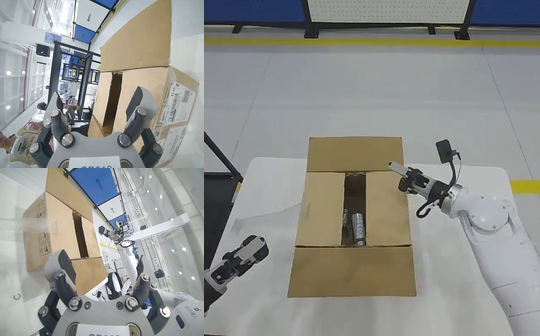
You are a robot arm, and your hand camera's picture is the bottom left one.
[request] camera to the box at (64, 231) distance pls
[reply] That's 25.2 cm.
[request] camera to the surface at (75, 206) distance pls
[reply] That's 35.2 cm.
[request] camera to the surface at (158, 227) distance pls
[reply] That's 481.7 cm.
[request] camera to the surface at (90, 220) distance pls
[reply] That's 47.4 cm.
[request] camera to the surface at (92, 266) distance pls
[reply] That's 35.5 cm.
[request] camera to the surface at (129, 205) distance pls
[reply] That's 560.6 cm.
